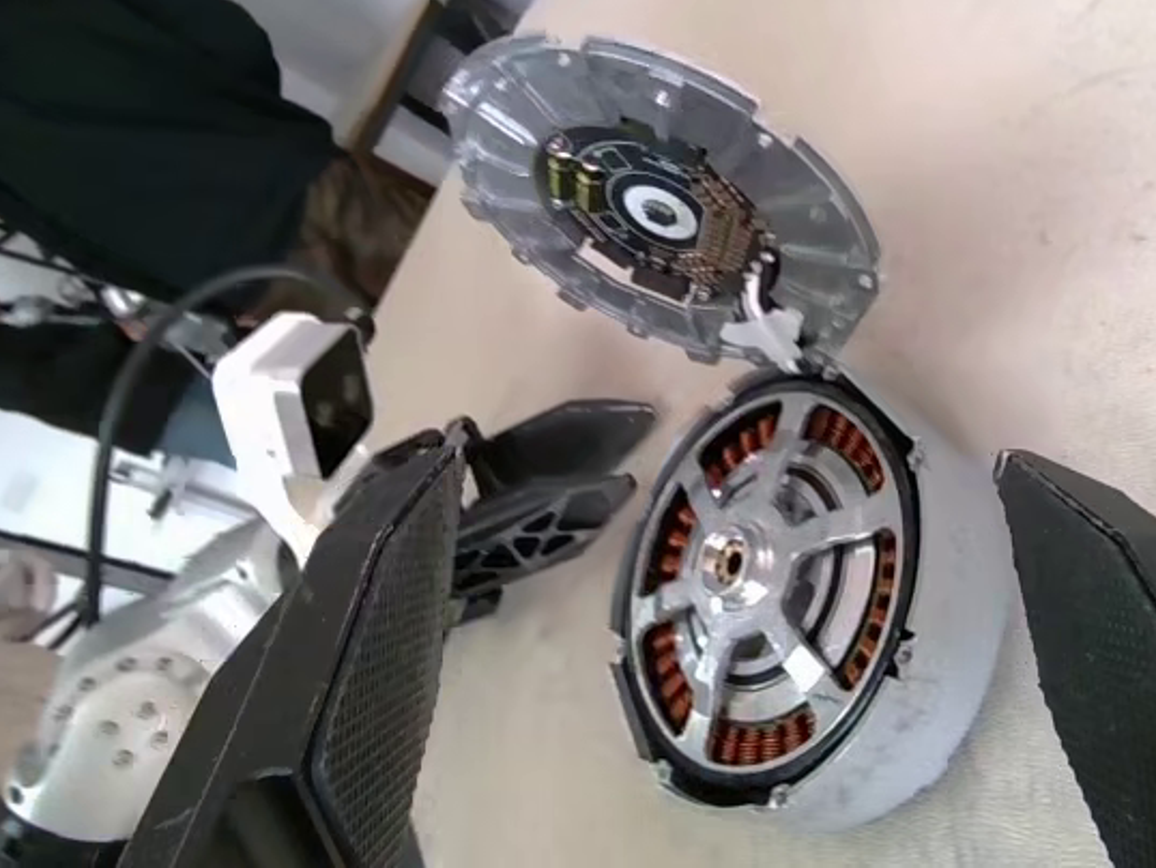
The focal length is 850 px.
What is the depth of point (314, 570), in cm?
7.8
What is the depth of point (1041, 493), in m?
0.093
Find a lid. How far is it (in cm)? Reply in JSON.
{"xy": [632, 175], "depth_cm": 17.1}
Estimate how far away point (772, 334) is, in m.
0.177
